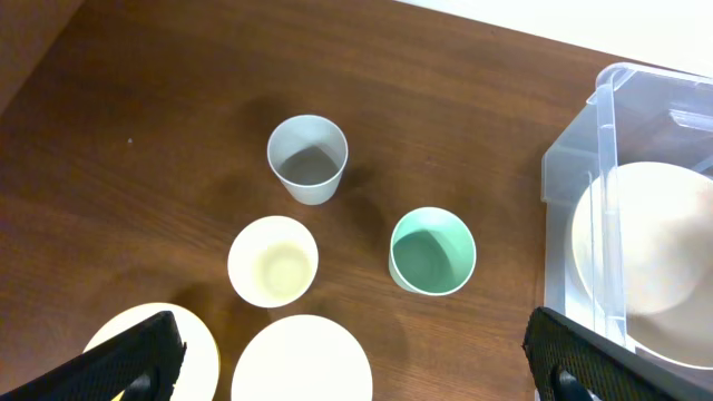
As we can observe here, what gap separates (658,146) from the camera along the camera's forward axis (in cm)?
40.4

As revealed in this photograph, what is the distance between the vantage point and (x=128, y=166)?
424 millimetres

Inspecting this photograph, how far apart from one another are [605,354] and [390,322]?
32.3 centimetres

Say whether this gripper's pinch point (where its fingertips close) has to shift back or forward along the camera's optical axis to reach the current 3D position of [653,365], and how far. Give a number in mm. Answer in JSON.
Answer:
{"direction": "back", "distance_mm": 31}

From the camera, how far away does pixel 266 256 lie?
37.8 centimetres

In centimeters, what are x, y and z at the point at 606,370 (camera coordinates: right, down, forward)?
(4.6, 3.1, 6.7)

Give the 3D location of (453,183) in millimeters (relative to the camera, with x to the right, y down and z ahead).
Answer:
(116, -22, 434)

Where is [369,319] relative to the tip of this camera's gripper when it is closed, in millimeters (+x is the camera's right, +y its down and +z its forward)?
(14, 88, 281)

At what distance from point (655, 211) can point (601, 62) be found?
0.23 m

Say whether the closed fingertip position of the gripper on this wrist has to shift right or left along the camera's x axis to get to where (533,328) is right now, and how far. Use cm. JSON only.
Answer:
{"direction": "right", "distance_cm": 4.6}

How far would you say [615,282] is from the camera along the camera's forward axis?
0.26m

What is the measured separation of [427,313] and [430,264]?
0.169ft

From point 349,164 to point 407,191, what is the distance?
0.08 m

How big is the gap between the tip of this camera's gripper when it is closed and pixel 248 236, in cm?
25.0

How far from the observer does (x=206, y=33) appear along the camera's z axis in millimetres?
498

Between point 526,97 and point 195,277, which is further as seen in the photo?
point 526,97

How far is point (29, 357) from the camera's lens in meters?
0.35

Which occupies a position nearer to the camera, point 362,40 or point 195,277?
point 195,277

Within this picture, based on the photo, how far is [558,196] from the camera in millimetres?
397

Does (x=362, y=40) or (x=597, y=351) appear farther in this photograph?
(x=362, y=40)

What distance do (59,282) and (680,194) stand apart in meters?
0.69

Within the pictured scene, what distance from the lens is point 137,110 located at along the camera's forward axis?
0.45m

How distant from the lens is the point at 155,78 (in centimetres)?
46.9

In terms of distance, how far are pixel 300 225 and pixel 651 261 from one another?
39.5 centimetres

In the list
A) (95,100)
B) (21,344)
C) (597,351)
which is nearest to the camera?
(597,351)

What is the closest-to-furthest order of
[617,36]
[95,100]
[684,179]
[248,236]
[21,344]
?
[248,236] → [21,344] → [684,179] → [95,100] → [617,36]

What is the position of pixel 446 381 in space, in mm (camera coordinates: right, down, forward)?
(89, 179, 359)
